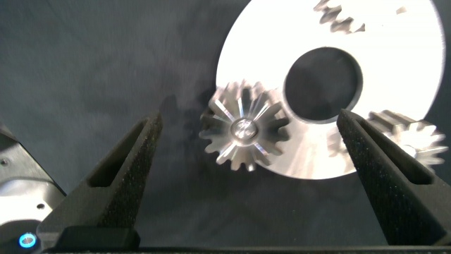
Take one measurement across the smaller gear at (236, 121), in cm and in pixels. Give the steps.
True size: about 4.3 cm
Edges: (212, 97), (270, 155)
Apparent size = sqrt((270 - 212)^2 + (155 - 97)^2) = 82 px
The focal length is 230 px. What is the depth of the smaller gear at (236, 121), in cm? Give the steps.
Depth = focal length * true size / apparent size = 230 * 4.3 / 82 = 12.1 cm
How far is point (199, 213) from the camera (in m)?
0.195
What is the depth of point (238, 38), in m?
0.137
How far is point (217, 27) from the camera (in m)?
0.142
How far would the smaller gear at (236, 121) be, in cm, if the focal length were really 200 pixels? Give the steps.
Depth = focal length * true size / apparent size = 200 * 4.3 / 82 = 10.5 cm
